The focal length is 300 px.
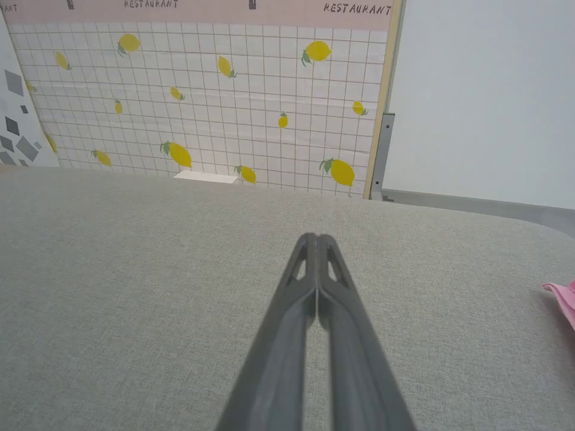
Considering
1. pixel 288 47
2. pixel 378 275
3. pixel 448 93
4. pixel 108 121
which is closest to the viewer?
pixel 378 275

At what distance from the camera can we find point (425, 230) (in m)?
0.408

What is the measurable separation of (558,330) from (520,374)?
8.1 cm

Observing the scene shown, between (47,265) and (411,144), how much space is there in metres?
1.083

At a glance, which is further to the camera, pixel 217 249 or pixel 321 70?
pixel 321 70

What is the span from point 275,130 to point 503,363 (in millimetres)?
870

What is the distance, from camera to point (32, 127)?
1201 mm

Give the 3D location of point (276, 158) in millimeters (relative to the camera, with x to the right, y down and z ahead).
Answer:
(-35, -197, 1026)

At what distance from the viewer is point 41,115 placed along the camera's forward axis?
3.816ft

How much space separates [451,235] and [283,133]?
2.259 ft

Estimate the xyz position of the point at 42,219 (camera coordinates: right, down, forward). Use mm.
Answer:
(-337, 5, 420)

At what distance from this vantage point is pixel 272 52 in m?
0.857

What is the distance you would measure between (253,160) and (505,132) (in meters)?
0.889

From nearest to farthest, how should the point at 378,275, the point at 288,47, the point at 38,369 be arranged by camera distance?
the point at 38,369, the point at 378,275, the point at 288,47

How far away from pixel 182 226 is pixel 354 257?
229 millimetres

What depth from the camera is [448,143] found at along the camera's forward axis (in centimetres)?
103.8

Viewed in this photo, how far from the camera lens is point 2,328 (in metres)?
0.274

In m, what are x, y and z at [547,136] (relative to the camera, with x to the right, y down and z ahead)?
(0.898, -0.273, 0.945)

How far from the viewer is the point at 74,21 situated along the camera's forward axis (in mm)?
943

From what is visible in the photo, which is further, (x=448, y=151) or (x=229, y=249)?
(x=448, y=151)

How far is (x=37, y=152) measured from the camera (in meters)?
1.265

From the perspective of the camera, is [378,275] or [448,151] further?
[448,151]

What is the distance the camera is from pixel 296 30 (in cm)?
81.3
